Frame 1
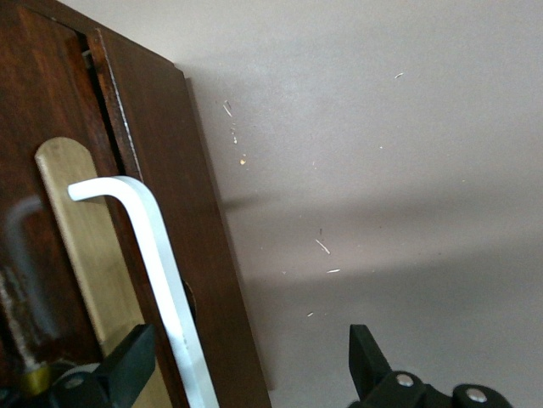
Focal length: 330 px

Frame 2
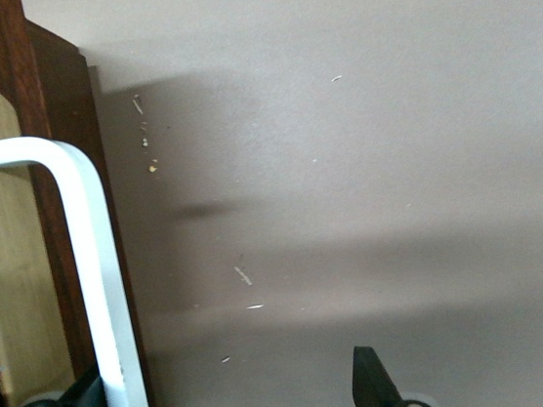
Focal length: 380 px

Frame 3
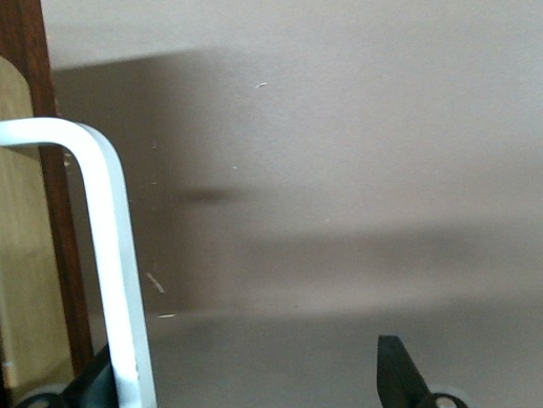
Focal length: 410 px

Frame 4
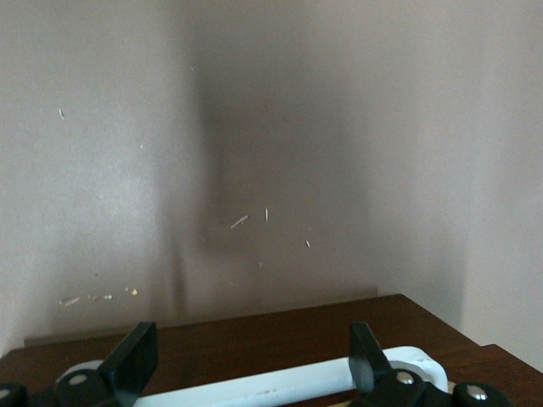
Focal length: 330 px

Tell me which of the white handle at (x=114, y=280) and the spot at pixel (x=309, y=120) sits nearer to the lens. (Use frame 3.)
The white handle at (x=114, y=280).

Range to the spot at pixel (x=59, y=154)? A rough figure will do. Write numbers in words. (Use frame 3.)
One hundred sixty-seven millimetres.

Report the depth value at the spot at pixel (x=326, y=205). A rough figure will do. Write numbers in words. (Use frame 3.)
Two hundred sixty-three millimetres.

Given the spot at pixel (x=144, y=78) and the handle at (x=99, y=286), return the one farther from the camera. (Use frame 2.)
The spot at pixel (x=144, y=78).

